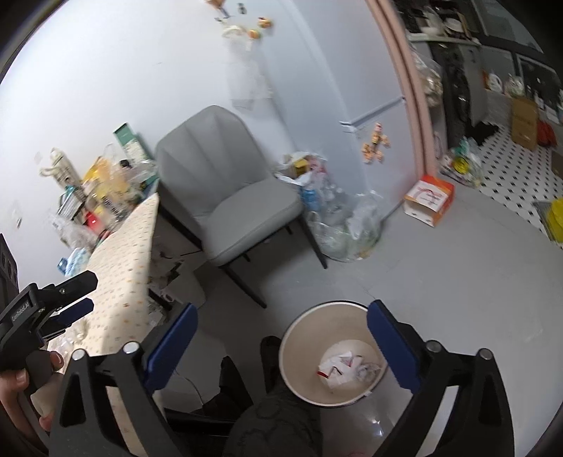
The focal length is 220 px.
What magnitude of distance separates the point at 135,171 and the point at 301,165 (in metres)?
0.832

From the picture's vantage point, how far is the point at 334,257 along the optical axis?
1.041 meters

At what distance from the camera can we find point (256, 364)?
0.871m

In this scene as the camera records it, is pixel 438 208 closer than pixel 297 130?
Yes

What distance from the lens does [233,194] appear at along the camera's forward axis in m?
1.060

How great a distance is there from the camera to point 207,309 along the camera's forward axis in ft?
4.033

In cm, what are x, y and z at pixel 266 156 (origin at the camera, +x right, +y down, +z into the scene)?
(-9.0, -50.5, 122.1)

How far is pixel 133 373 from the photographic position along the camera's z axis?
0.049 m

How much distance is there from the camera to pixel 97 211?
1.850 feet

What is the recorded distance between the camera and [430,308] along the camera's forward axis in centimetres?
69.3

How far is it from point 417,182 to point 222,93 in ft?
3.959

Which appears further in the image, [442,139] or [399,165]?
[442,139]

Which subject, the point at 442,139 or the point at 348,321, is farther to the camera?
the point at 442,139

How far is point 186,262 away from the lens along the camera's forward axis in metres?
1.347

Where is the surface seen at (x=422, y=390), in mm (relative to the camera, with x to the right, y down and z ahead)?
(43, 46, 43)

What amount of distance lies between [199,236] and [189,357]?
72.8 cm

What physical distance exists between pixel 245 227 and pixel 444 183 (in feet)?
3.566
